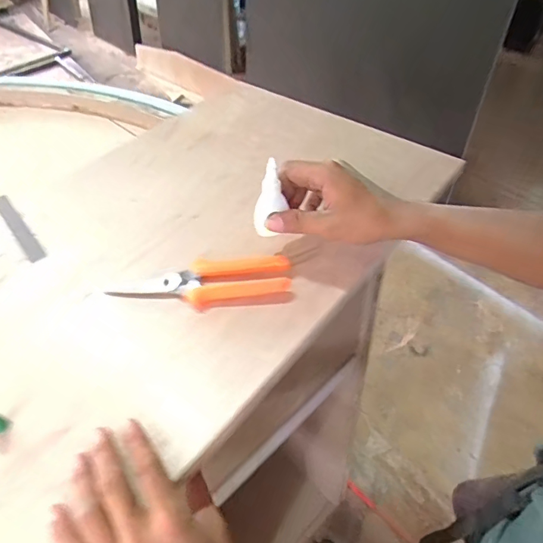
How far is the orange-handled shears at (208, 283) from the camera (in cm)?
44.9
